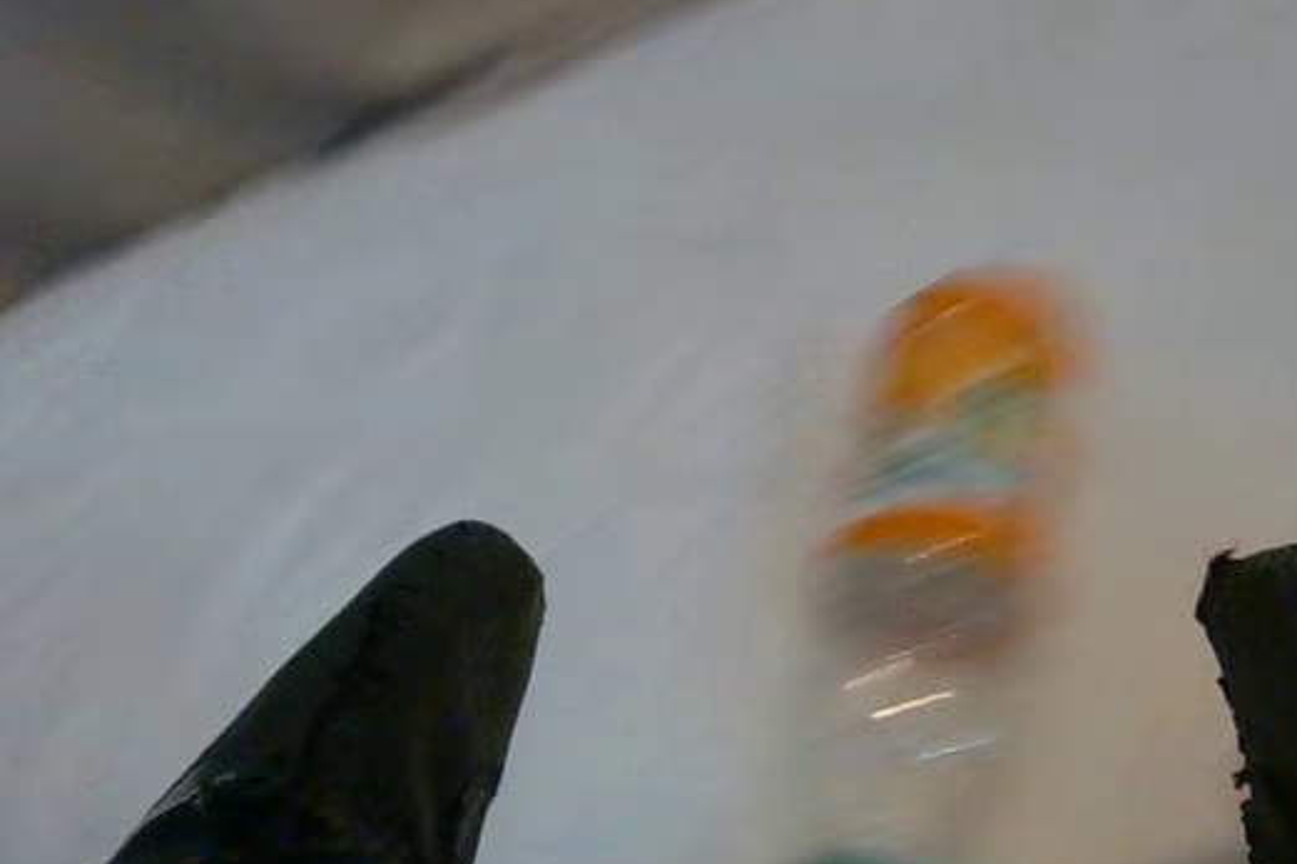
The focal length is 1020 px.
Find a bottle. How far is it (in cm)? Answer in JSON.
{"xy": [932, 558], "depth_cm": 23.2}
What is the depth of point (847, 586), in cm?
26.8
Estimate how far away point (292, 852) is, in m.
0.060
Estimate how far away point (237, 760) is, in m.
0.064
